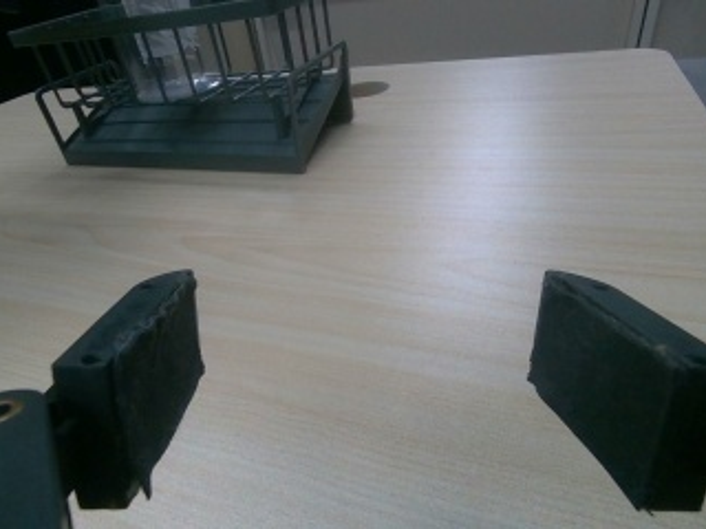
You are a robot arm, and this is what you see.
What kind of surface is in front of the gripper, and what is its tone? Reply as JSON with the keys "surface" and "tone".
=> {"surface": "wood-grain tabletop", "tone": "light"}
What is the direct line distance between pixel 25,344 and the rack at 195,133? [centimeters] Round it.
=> 20 cm
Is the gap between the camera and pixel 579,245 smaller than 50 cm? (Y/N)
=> Y
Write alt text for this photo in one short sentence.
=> An open two-fingered gripper over a light wood-grain table with a dark rack at the back.
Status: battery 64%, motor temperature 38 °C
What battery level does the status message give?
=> 64%
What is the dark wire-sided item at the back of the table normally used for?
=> Holding or drying dishes
